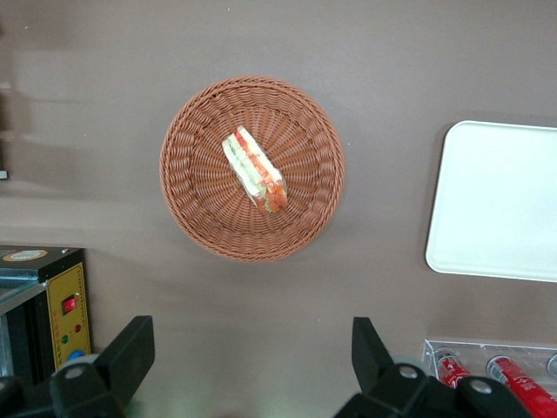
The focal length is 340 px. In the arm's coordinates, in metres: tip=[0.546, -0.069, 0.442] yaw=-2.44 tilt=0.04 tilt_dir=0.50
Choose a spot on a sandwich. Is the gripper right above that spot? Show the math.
Sandwich: pixel (254, 170)
Where the gripper would land: (282, 203)
Gap right in the image ≈ -0.036 m
Gap up in the image ≈ 0.063 m
Image right, in the arm's axes = (cos(yaw), sin(yaw)) = (cos(-2.44), sin(-2.44)) = (-0.764, -0.645)
Image up, in the arm's axes = (-sin(yaw), cos(yaw)) = (0.645, -0.764)
Move = gap right × image right + gap up × image up = -0.036 × (-0.764, -0.645) + 0.063 × (0.645, -0.764) = (0.068, -0.025) m
Goal = tip + move = (0.546, -0.069) + (0.068, -0.025) = (0.614, -0.094) m
Length of the move = √(0.068² + (-0.025)²) = 0.072 m
Lined up (within 0.02 m)? 0.072 ≥ 0.02, so no
